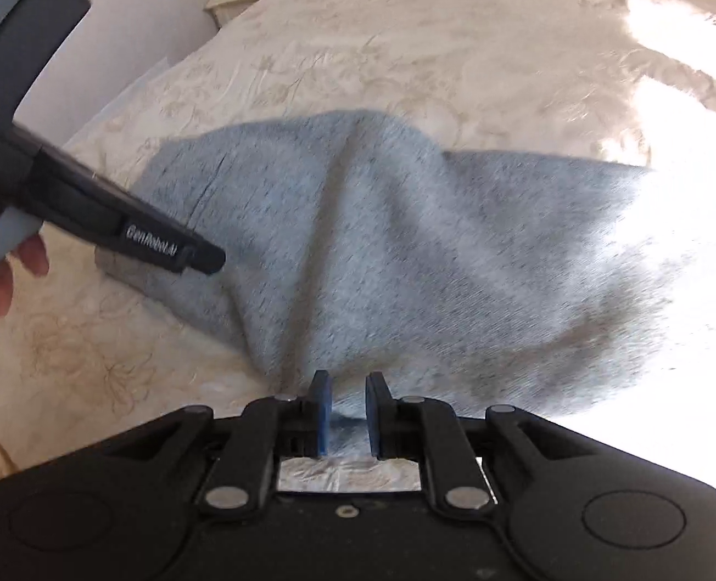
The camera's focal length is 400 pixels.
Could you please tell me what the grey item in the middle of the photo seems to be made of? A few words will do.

Soft woven or knitted fabric

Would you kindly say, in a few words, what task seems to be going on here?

Handling or folding a grey cloth item

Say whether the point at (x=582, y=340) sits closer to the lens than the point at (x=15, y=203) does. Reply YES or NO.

NO.

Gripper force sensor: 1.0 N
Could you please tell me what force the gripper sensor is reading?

The gripper force sensor is reading 1.0 N.

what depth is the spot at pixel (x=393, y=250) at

Approximately 0.260 m.

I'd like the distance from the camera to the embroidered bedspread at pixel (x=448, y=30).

Approximately 0.475 m.

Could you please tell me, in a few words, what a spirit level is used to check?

Whether a surface is level or plumb

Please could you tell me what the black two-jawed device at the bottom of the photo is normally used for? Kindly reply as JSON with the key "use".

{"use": "gripping and holding objects"}

